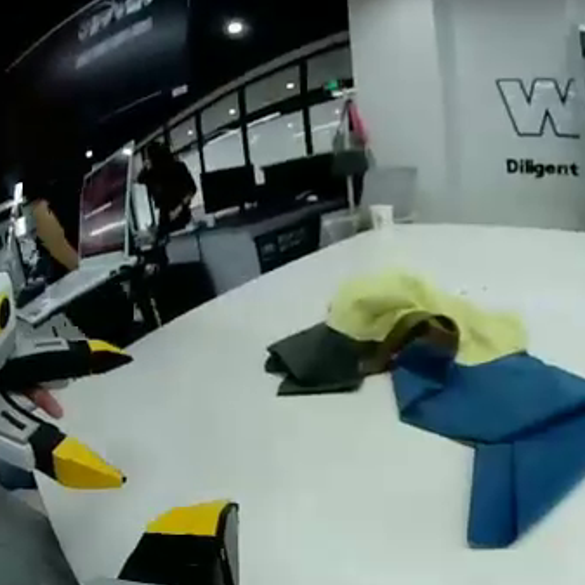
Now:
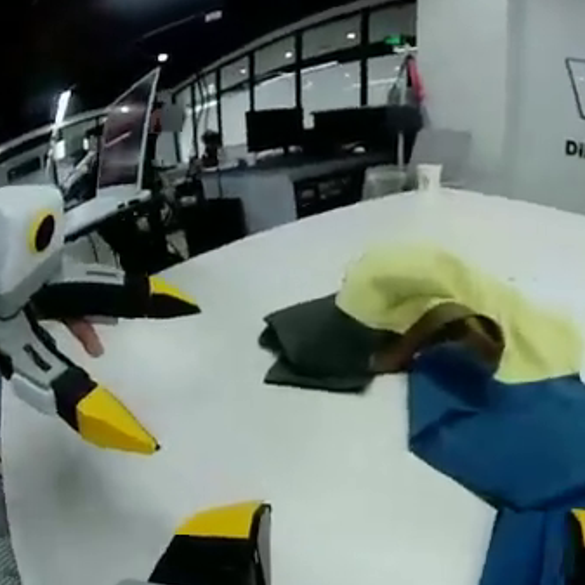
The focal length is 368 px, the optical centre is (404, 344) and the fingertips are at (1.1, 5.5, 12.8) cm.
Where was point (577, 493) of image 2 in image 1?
[534, 428]
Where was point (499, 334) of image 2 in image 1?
[454, 327]
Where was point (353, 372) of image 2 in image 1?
[347, 376]
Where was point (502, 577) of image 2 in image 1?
[486, 489]
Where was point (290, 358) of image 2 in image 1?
[296, 374]
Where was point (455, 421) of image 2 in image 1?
[431, 397]
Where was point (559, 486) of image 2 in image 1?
[519, 425]
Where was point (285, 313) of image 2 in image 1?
[285, 342]
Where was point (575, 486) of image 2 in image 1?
[531, 424]
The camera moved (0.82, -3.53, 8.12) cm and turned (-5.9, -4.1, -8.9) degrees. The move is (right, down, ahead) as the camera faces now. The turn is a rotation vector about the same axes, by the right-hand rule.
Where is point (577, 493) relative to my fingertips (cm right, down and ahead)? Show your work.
Match in image 1: (534, 428)
Lens distortion: too large to triangulate
Estimated depth ≈ 18.9 cm
Right of the camera ≈ 10.3 cm
Down from the camera ≈ 8.9 cm
From the fingertips = (right, down, depth) − fingertips = (10.3, 8.9, 18.9) − (1.1, 5.5, 12.8) = (9.2, 3.4, 6.1) cm
Between the fingers? no
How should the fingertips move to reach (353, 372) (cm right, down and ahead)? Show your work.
Match in image 1: (347, 376)
Lens distortion: small
Without the rotation = (347, 376) rotated by (5.9, 4.1, 8.9) degrees = (372, 331)
Shift in y = 331 − 372 = -41 px
Pixels from centre = 331 − 344 = -13 px
Depth = (focal length × move down − pixels from centre × move ahead) / shift = (368 × (-3.53) − (-13) × 8.12) / (-41) = (-1299.04 − (-105.56)) / (-41) = -1193.48 / (-41) = 29.1 cm
Right of the camera = (x − centre x) × depth / focal length = (353 − 404) × 29.1 / 368 = -4.0 cm
Down from the camera = (y − centre y) × depth / focal length = (372 − 344) × 29.1 / 368 = 2.2 cm
From the fingertips = (right, down, depth) − fingertips = (-4.0, 2.2, 29.1) − (1.1, 5.5, 12.8) = (-5.1, -3.3, 16.3) cm
Between the fingers? no
